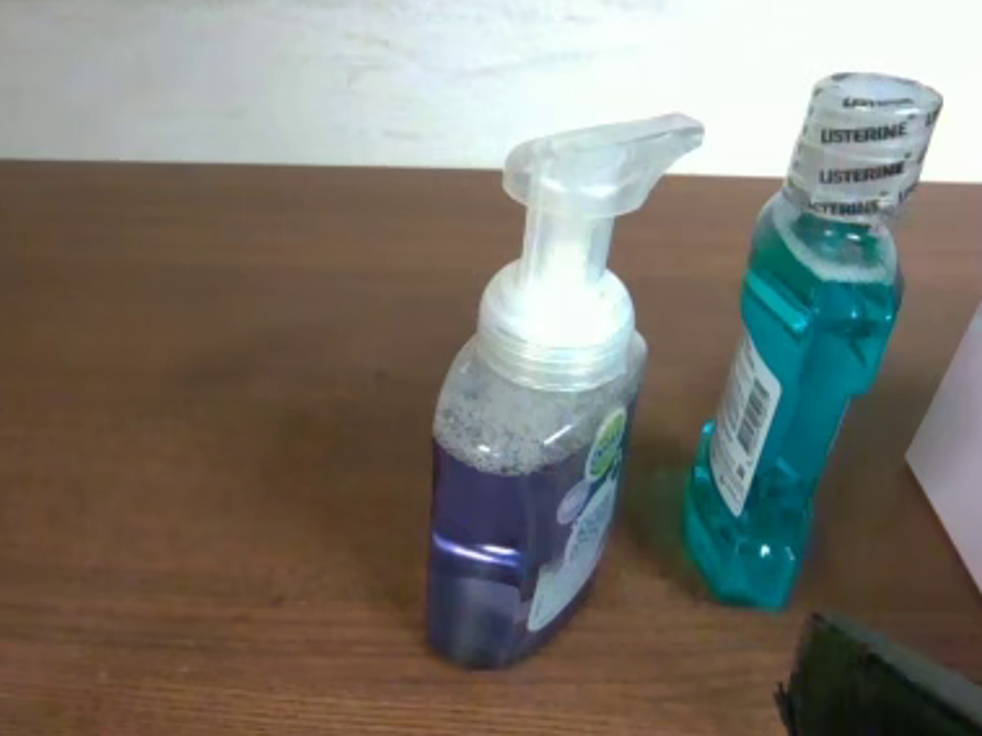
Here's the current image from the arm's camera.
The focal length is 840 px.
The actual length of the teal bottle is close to 17 centimetres.
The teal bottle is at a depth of 23 centimetres.
